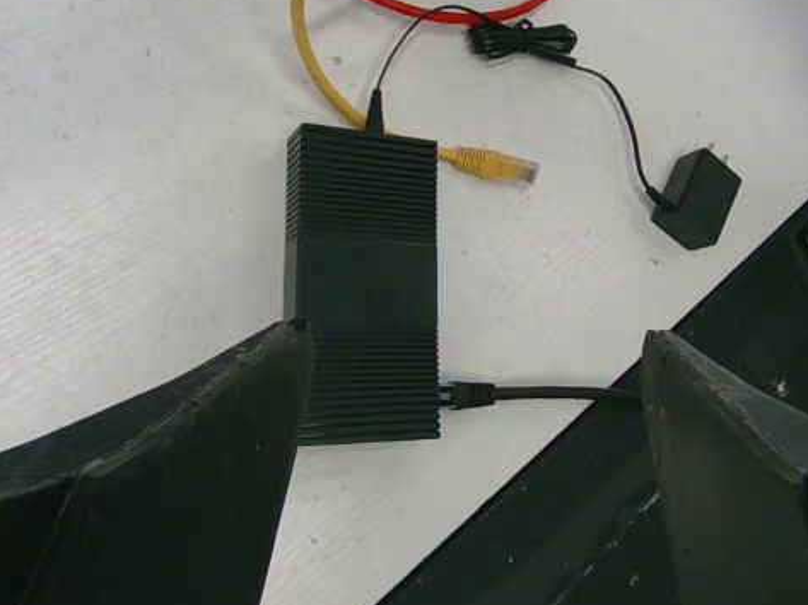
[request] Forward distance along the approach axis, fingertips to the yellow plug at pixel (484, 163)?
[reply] 7.7 in
